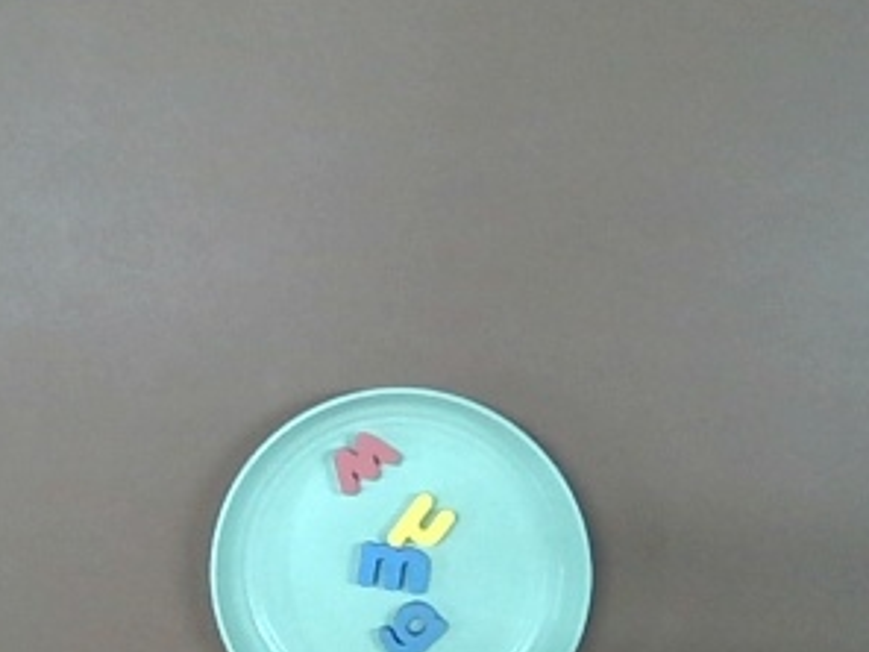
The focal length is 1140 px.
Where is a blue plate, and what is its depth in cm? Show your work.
Position in the image: (406, 650)
Opposite edges: (212, 574), (591, 574)
Size in pixels = 591 − 212 = 379 px
Physical size ≈ 19.9 cm
Depth = focal length × physical size / size in pixels = 1140 × 19.9 / 379 = 59.9 cm
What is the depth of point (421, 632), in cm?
61.8
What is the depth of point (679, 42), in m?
0.588
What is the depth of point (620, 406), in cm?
60.7
